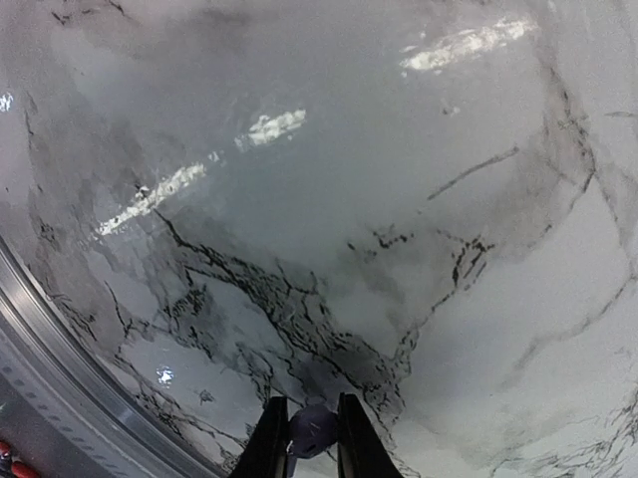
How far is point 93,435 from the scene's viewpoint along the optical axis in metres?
0.152

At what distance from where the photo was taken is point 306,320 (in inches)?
3.38

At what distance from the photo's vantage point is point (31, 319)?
0.354 ft

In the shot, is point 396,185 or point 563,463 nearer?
point 396,185

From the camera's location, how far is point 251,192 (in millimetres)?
72

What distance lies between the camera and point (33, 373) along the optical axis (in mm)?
131

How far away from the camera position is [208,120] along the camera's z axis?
66 millimetres

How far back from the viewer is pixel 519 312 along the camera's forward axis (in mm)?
79

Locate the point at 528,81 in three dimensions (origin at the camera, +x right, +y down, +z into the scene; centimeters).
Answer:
(4.4, -3.1, 5.5)

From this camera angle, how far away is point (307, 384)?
98 millimetres

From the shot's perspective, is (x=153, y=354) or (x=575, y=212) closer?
(x=575, y=212)

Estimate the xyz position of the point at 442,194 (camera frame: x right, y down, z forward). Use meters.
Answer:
(0.027, -0.009, 0.068)

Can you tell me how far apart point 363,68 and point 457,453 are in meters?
0.140

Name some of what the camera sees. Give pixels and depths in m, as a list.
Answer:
- small lilac earbud (313, 428): 0.084 m

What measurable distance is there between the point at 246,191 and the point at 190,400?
0.084 metres

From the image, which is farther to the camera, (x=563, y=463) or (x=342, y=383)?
(x=563, y=463)

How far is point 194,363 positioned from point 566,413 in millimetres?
143

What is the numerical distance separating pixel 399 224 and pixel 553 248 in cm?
4.1
